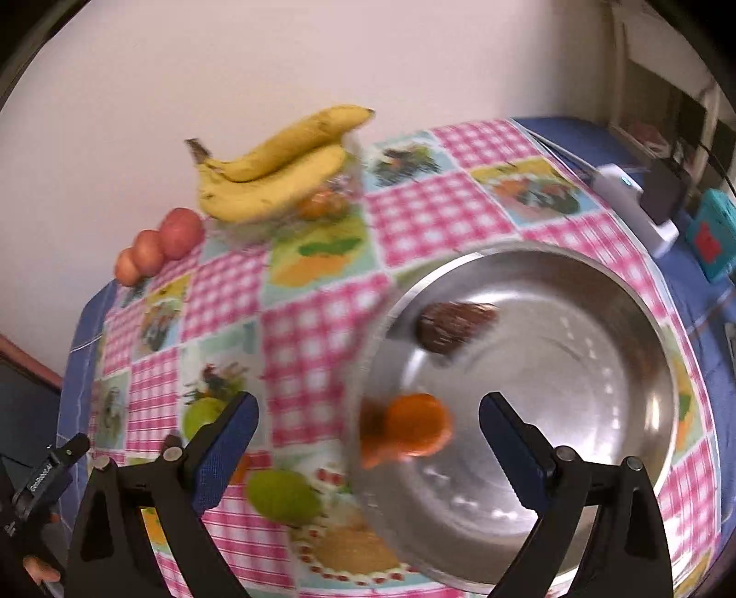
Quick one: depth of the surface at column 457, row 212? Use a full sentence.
The distance from the camera to the surface at column 457, row 212 is 252 mm.
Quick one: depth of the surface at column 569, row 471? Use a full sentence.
The distance from the camera to the surface at column 569, row 471 is 55 mm.
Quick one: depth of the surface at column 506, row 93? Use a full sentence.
The distance from the camera to the surface at column 506, row 93 is 299 mm.
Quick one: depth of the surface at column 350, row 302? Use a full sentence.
The distance from the camera to the surface at column 350, row 302 is 236 mm.
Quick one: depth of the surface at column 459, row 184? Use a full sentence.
The distance from the camera to the surface at column 459, row 184 is 279 mm.
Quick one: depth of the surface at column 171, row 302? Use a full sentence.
The distance from the camera to the surface at column 171, row 302 is 325 mm.
